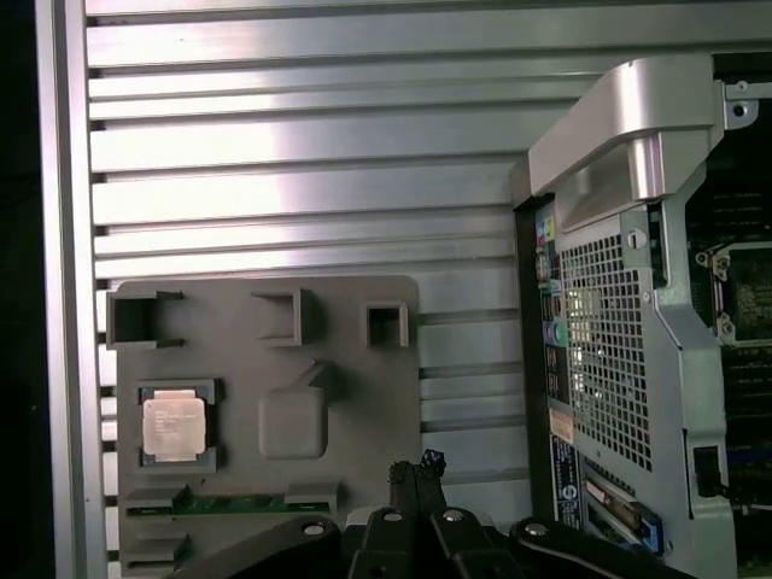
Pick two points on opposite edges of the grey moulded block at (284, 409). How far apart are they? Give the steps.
True size: about 2.9 cm
Edge pixels: (260, 408), (326, 411)
Size in the image = sqrt((326 - 260)^2 + (411 - 408)^2) = 66 px
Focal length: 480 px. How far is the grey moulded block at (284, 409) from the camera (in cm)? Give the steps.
Depth = focal length * true size / size in the image = 480 * 2.9 / 66 = 21.1 cm
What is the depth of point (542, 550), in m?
0.10
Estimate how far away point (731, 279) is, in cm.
34.0
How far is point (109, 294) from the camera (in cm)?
30.7
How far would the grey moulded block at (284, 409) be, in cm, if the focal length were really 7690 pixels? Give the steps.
Depth = focal length * true size / size in the image = 7690 * 2.9 / 66 = 337.9 cm
